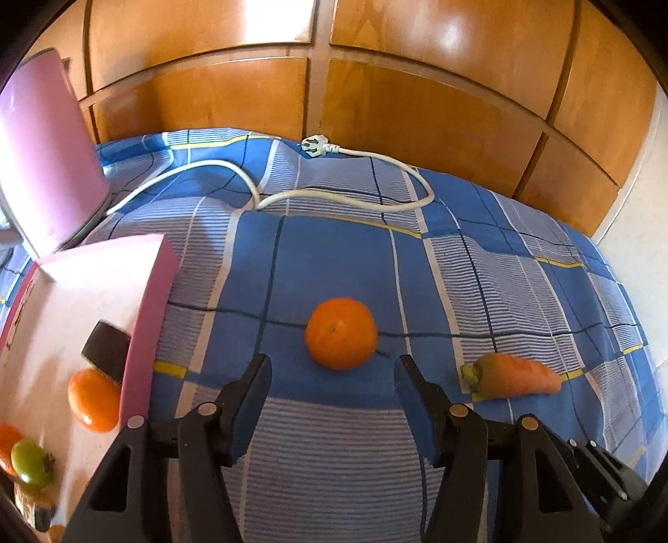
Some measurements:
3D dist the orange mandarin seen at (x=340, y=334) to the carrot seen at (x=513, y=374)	11.5 centimetres.
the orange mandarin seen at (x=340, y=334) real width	3.9 centimetres.
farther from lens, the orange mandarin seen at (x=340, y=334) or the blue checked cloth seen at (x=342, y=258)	The blue checked cloth.
